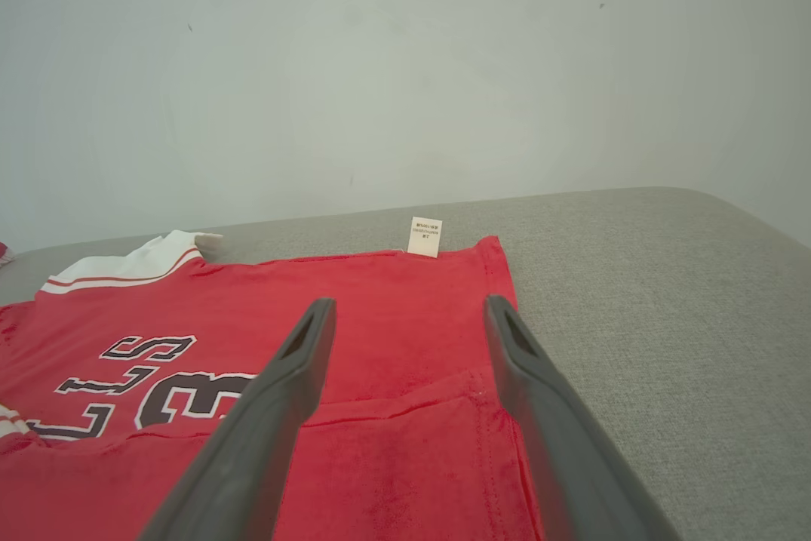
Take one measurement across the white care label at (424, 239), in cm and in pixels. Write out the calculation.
Physical span ≈ 3.1 cm
Opposite edges: (422, 254), (428, 218)
Span in pixels = sqrt((428 - 422)^2 + (254 - 218)^2) = 36 px
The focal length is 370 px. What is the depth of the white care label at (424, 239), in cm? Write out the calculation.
Depth = focal length * physical span / span in pixels = 370 * 3.1 / 36 = 31.9 cm
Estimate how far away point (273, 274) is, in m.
0.321
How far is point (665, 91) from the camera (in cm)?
51.7
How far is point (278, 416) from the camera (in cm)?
7.0
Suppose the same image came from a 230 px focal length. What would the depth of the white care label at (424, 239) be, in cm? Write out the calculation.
Depth = focal length * physical span / span in pixels = 230 * 3.1 / 36 = 19.8 cm
